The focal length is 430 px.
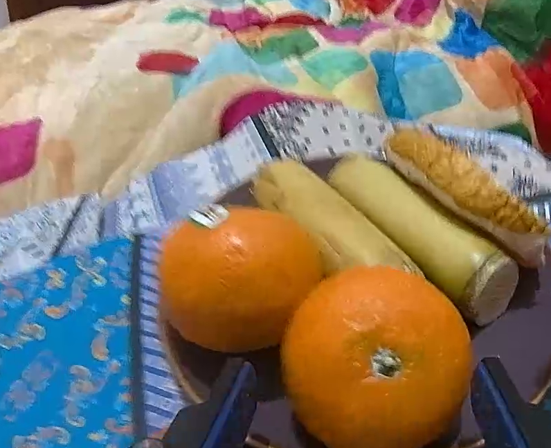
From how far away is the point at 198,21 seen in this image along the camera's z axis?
2.311 feet

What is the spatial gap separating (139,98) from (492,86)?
43.3cm

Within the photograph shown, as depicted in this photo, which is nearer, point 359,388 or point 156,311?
point 359,388

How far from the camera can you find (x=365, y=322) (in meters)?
0.117

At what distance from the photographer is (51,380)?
0.591 ft

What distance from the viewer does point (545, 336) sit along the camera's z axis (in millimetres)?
151

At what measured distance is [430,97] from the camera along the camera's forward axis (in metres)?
0.482

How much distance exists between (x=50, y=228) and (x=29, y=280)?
0.140 m

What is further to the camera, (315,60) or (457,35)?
(457,35)

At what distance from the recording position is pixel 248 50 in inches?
22.75

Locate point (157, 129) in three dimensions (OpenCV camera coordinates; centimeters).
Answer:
(-12.2, -9.5, 41.5)

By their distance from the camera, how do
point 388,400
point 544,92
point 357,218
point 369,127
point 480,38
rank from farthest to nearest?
point 480,38, point 544,92, point 369,127, point 357,218, point 388,400

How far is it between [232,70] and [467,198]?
34.1 centimetres

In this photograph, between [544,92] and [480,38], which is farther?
[480,38]

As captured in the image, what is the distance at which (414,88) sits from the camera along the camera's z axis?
0.492m

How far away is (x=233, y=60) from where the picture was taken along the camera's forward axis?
18.55 inches

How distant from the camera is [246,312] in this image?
14.0 cm

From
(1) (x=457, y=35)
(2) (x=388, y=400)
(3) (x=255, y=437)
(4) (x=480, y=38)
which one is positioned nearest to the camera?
(2) (x=388, y=400)

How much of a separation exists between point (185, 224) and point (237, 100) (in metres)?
0.267

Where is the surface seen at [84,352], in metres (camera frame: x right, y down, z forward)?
(-0.099, 0.061, 0.192)

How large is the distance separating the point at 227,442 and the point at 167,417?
87 millimetres

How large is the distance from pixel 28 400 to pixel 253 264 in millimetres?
141

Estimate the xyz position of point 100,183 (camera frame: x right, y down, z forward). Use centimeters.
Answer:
(-17.7, -4.3, 40.3)
